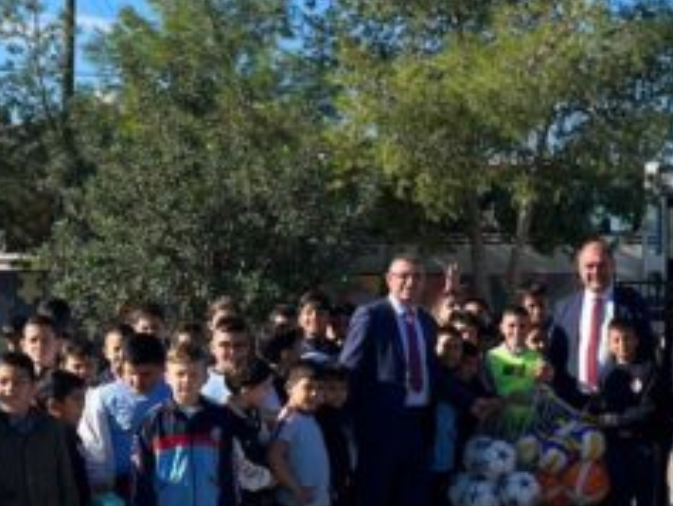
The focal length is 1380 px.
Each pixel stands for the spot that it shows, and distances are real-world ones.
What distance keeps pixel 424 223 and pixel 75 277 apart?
27.3ft

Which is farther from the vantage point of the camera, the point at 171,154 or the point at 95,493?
the point at 171,154

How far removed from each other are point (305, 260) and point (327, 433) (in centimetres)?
1097

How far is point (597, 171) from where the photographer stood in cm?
2116

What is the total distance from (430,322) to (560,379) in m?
0.89

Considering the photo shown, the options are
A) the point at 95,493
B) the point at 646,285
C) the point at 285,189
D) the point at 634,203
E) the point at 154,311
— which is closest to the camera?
the point at 95,493

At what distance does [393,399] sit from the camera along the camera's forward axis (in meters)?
7.73

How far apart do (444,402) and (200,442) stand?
197cm

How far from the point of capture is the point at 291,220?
18.1 metres

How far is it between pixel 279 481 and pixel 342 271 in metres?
12.1

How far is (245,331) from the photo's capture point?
7162mm

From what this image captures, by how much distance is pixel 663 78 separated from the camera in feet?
68.4

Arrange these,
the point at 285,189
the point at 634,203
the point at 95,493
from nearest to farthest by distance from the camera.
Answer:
1. the point at 95,493
2. the point at 285,189
3. the point at 634,203

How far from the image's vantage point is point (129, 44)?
24263mm

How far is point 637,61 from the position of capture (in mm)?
19408

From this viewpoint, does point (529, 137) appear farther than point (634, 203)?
No

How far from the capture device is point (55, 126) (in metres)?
24.6

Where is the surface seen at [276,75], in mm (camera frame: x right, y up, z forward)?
(-918, 2928, 23808)

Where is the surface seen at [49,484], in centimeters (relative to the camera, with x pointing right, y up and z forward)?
(-124, -103, 639)

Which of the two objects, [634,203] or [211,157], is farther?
[634,203]

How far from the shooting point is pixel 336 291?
1944 centimetres

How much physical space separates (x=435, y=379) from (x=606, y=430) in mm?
1040

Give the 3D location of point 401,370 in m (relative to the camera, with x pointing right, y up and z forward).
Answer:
(0.37, -0.66, 7.77)
